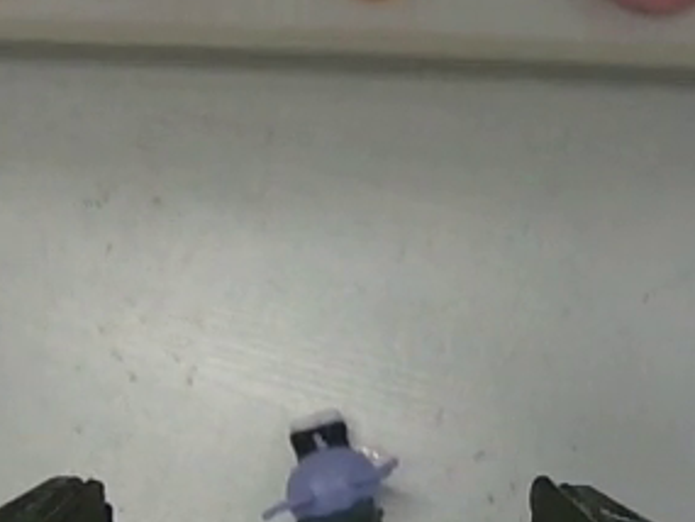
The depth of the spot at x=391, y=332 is 39.9cm.
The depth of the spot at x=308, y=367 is 39.6cm.
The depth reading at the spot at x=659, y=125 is 42.3cm.
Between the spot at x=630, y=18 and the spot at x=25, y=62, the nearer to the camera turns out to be the spot at x=630, y=18.
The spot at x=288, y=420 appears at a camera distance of 39.0cm.
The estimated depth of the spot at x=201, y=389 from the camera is 39.5cm.
